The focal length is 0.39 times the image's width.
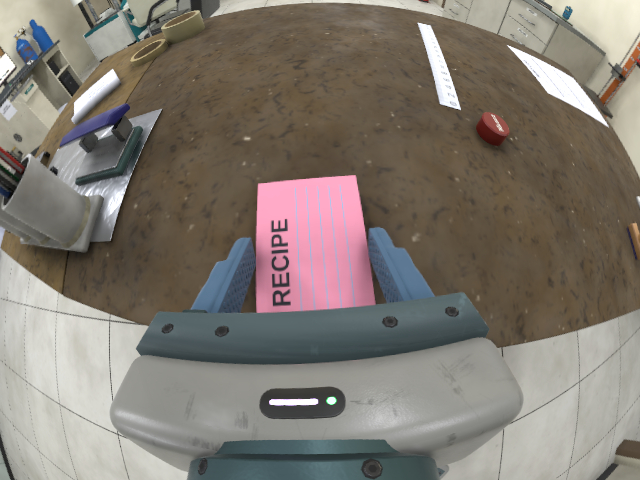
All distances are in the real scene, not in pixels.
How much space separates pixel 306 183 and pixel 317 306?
91mm

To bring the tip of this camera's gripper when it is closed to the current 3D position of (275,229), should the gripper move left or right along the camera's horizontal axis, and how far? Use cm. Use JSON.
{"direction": "left", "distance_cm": 2.5}

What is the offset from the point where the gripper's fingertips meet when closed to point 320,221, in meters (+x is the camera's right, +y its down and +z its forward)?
(0.006, -0.017, 0.012)

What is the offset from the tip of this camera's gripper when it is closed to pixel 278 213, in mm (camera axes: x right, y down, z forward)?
(-24, -23, 15)

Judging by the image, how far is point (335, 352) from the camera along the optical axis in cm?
6.1

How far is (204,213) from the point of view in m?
0.215

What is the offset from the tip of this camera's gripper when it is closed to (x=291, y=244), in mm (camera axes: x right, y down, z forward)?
(-13, -1, 6)

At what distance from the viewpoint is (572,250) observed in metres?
0.187

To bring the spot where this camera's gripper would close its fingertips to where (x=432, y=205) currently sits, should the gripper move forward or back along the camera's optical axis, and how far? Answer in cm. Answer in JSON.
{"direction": "forward", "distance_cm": 4.6}

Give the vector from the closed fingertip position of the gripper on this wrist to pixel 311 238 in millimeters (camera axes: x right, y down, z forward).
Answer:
(0, -5, 7)

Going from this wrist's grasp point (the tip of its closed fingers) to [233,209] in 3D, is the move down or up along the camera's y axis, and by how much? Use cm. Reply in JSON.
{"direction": "up", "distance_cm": 3.1}

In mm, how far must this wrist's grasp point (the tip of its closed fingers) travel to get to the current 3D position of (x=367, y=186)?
90

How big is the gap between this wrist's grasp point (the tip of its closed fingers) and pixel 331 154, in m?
0.112

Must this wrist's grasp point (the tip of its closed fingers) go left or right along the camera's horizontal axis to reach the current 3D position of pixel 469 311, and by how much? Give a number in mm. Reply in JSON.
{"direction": "right", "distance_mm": 53}

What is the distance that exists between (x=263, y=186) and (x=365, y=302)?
0.114 metres

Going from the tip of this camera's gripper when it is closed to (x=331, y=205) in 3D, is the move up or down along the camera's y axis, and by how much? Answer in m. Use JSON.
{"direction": "up", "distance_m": 0.029}

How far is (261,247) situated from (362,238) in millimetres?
70

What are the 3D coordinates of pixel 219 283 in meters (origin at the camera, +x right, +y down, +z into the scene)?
(-0.048, 0.021, 0.113)

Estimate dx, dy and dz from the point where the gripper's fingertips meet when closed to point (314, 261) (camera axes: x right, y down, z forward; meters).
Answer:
(0.002, 0.010, 0.001)

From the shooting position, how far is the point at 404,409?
0.043m
